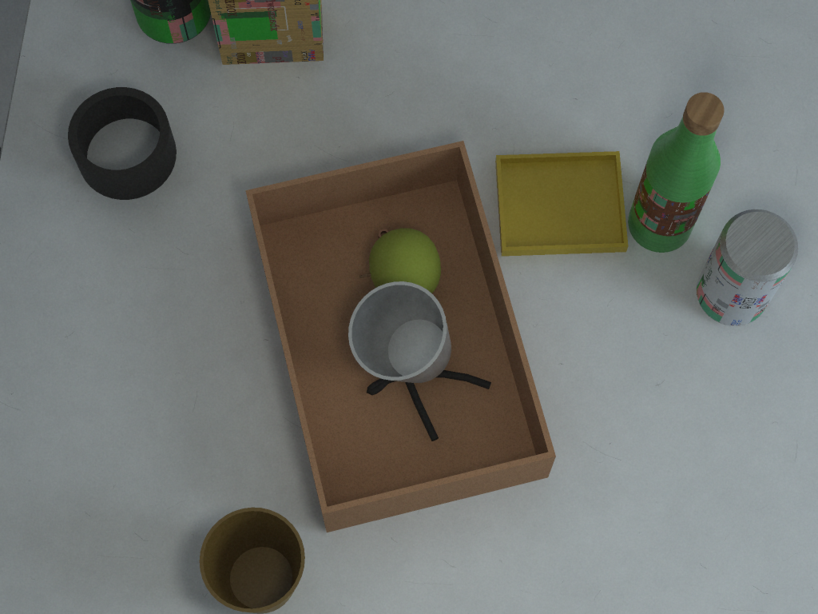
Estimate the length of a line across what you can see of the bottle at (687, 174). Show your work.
Actual span ≈ 5.8 cm
Endpoints: (648, 159), (712, 184)
Apparent span = sqrt((712 - 648)^2 + (184 - 159)^2) = 69 px
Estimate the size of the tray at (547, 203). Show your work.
Actual span ≈ 11.7 cm
Endpoints: (498, 205), (623, 201)
Apparent span = sqrt((623 - 498)^2 + (205 - 201)^2) = 125 px
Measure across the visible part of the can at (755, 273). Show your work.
Actual span ≈ 6.4 cm
Endpoints: (714, 247), (778, 288)
Apparent span = sqrt((778 - 714)^2 + (288 - 247)^2) = 76 px
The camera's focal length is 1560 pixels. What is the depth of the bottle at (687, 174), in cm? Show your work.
Distance = focal length * actual span / apparent span = 1560 * 5.8 / 69 = 131.1 cm
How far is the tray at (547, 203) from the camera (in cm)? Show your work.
Distance = focal length * actual span / apparent span = 1560 * 11.7 / 125 = 146.0 cm
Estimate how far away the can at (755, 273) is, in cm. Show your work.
Distance = focal length * actual span / apparent span = 1560 * 6.4 / 76 = 131.4 cm
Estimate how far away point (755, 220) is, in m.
1.323
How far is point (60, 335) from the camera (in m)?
1.415
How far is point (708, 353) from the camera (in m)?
1.411
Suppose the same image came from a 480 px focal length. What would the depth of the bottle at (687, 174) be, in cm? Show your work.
Distance = focal length * actual span / apparent span = 480 * 5.8 / 69 = 40.3 cm
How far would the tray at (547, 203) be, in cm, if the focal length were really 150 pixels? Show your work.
Distance = focal length * actual span / apparent span = 150 * 11.7 / 125 = 14.0 cm
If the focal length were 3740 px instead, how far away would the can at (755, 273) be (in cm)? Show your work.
Distance = focal length * actual span / apparent span = 3740 * 6.4 / 76 = 314.9 cm
